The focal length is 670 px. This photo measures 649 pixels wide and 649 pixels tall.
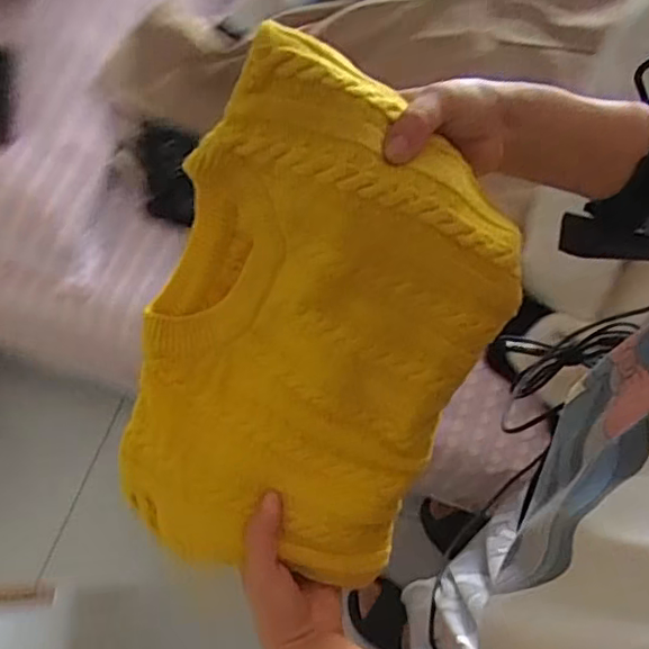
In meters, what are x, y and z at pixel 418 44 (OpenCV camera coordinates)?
(0.137, -0.405, 0.985)

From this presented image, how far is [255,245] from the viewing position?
442mm

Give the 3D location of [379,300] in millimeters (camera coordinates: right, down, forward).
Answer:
(34, -15, 416)

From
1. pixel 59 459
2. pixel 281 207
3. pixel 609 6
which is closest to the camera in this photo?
pixel 281 207

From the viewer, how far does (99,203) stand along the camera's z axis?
1.011 meters

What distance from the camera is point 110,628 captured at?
1.159 m

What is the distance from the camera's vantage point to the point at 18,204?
981 mm

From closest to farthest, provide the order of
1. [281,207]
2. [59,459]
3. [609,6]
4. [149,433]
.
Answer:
1. [281,207]
2. [149,433]
3. [609,6]
4. [59,459]

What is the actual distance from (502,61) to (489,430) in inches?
20.72

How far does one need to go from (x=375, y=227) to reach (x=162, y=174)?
0.729 meters

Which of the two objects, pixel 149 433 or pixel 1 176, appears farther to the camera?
pixel 1 176

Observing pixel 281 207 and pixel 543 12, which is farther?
pixel 543 12

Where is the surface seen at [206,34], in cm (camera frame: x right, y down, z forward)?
(-18.8, -46.1, 108.9)

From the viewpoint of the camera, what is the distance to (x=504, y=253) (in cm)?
40.4

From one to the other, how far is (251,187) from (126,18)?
910 millimetres

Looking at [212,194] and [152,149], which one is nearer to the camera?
[212,194]

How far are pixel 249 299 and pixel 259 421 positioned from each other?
0.083 m

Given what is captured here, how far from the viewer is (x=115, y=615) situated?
3.825 ft

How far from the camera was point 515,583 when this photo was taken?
1.358ft

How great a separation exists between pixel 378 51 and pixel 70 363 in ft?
2.588

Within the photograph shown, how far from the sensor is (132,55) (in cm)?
101.7

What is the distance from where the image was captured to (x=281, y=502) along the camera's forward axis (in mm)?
447

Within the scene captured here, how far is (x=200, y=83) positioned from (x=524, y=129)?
749mm
